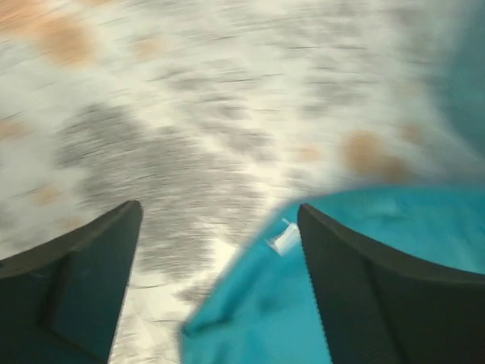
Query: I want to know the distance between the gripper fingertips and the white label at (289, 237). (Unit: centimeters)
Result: I'd put it at 13 centimeters.
